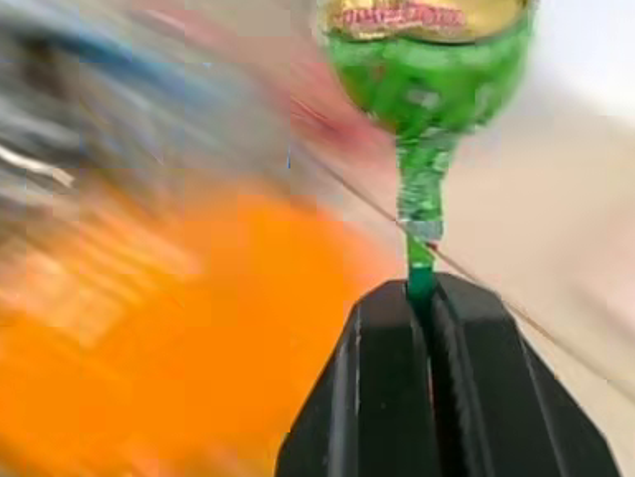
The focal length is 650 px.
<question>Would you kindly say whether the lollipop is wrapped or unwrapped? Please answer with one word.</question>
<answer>Wrapped</answer>
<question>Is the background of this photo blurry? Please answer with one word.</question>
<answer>Yes</answer>
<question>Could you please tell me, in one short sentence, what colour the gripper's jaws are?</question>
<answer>The gripper's jaws are black.</answer>
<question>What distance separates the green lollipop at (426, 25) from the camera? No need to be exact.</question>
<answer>94 millimeters.</answer>
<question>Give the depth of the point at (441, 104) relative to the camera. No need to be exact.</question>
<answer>Its depth is about 96 millimeters.</answer>
